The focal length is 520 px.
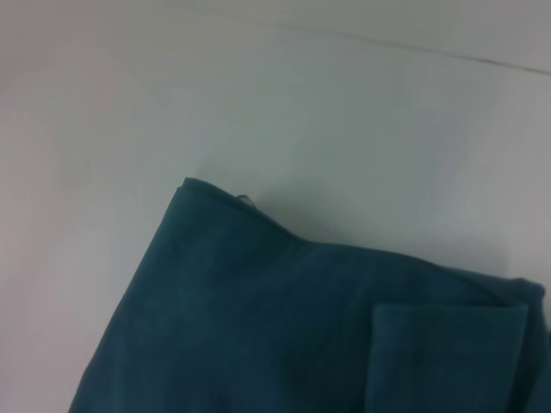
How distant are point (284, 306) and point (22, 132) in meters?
0.357

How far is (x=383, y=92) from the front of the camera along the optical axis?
36.2cm

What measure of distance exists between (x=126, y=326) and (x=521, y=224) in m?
0.217

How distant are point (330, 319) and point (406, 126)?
0.165 m

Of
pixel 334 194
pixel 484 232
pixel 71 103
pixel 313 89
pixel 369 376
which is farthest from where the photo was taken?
pixel 71 103

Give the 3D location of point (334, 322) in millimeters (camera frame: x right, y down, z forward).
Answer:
(23, 49, 227)

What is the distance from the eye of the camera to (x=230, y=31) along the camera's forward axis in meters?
0.448

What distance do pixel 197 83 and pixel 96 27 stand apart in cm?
16.2

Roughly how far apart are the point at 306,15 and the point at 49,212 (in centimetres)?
25.9

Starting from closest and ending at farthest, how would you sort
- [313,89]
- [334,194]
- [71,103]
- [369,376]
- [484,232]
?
[369,376]
[484,232]
[334,194]
[313,89]
[71,103]

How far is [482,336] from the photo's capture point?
206 millimetres

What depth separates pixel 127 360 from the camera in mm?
254

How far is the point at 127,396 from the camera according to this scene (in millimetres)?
246

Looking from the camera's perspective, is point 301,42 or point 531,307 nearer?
point 531,307

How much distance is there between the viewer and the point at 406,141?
0.337 metres

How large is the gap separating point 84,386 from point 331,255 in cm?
14.3

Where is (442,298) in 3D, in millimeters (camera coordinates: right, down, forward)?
(69, 38, 225)

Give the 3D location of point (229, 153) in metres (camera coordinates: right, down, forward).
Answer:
(-0.037, -0.040, 0.380)

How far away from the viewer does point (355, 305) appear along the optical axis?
0.228m

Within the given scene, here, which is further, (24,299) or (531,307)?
(24,299)

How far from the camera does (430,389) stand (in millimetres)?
203

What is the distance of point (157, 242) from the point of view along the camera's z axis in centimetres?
28.4
